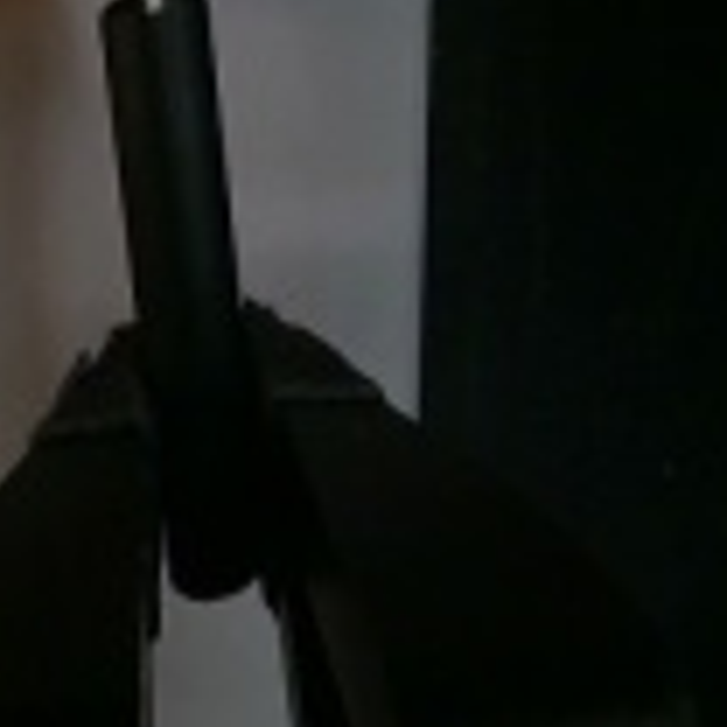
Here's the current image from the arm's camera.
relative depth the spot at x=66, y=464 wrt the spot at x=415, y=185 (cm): -10.4
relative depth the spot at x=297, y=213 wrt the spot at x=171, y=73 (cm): 8.7
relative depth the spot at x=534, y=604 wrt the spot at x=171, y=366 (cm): -3.4
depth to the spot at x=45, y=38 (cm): 18.8
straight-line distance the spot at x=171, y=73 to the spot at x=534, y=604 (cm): 5.7
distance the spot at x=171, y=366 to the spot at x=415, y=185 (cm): 9.7
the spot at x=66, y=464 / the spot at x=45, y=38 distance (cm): 10.2
